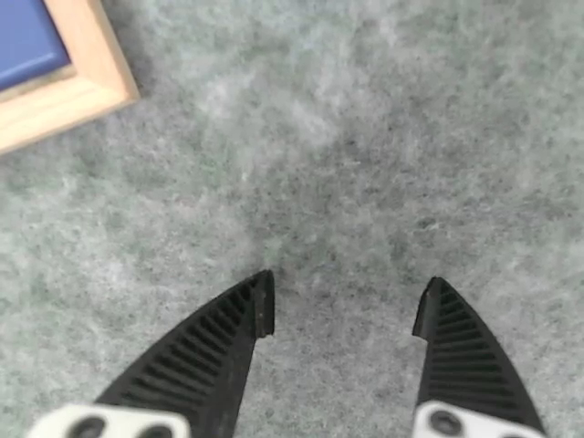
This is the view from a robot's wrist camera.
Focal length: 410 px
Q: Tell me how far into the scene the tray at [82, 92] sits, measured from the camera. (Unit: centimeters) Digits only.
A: 10.0
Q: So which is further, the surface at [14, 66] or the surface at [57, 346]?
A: surface at [57, 346]
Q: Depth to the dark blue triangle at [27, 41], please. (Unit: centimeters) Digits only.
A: 9.4
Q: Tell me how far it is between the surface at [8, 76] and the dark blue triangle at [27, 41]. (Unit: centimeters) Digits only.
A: 0.9
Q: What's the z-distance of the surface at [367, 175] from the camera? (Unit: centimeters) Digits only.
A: 11.7
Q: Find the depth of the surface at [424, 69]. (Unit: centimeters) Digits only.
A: 11.2
